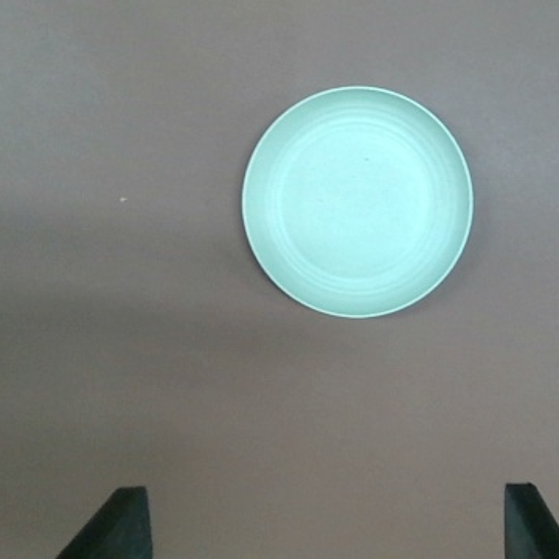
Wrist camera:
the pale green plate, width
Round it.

About 0.22 meters

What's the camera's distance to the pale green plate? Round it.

About 0.61 meters

